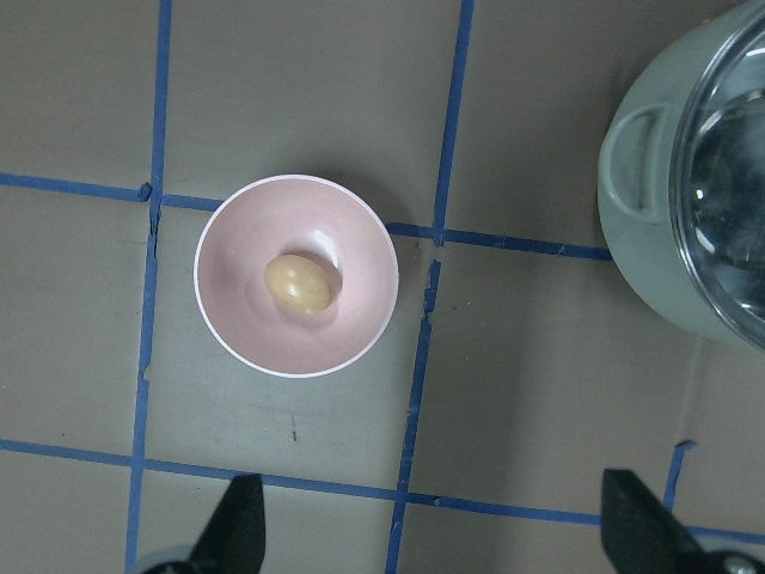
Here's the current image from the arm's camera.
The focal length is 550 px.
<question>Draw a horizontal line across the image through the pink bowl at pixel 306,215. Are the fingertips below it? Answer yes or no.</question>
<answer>Yes</answer>
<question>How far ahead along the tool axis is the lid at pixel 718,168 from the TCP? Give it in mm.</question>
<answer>Approx. 270 mm</answer>
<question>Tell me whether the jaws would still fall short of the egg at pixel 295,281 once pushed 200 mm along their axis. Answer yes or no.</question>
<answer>Yes</answer>
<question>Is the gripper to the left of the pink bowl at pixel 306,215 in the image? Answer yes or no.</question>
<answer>No</answer>
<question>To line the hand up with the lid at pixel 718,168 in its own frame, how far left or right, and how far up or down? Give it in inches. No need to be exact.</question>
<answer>9 in right; 5 in up</answer>
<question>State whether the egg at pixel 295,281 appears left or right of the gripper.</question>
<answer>Left</answer>
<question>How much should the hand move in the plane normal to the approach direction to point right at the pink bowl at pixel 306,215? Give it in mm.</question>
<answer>79 mm left; 84 mm up</answer>
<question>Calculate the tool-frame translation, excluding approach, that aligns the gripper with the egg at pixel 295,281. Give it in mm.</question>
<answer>85 mm left; 32 mm up</answer>
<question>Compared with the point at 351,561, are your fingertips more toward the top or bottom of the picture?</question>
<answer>Top</answer>
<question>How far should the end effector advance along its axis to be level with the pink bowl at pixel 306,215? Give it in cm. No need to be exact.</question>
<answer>Approx. 30 cm</answer>
